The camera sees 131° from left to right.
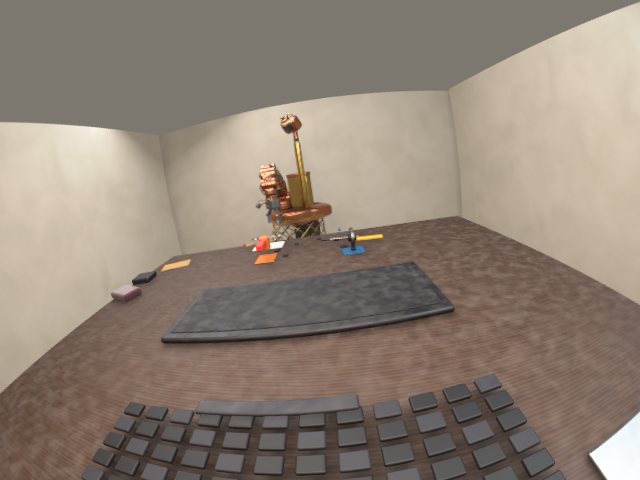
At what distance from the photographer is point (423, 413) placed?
398mm

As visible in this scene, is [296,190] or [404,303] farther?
[296,190]

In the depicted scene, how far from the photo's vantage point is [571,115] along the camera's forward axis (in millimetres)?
1142

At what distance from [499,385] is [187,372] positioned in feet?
2.229

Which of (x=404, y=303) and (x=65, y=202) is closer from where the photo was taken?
(x=404, y=303)

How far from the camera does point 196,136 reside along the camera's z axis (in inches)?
117.26

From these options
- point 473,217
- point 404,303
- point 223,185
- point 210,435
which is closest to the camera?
point 210,435

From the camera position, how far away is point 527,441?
24.2 centimetres

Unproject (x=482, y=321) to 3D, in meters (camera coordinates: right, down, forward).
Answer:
(0.416, 0.209, 0.611)

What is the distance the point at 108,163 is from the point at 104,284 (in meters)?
1.095

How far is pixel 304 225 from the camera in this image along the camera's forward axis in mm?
2403

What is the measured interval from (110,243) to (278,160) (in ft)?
6.511

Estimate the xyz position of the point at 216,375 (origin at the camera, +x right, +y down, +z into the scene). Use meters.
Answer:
(-0.244, 0.319, 0.574)

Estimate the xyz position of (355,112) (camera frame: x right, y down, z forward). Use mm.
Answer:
(402, -1444, 2923)

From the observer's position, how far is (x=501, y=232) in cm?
231.5

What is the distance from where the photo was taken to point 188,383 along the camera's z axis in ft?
1.789

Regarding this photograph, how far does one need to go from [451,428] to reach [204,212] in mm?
3365

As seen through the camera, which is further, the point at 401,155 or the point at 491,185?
the point at 401,155

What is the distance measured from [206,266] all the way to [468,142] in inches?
111.31

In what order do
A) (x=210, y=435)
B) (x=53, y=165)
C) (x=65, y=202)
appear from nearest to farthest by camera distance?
(x=210, y=435) < (x=53, y=165) < (x=65, y=202)

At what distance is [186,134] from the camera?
2968mm

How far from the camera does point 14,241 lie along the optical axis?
0.972 metres

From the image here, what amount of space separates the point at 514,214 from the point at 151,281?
2.780m
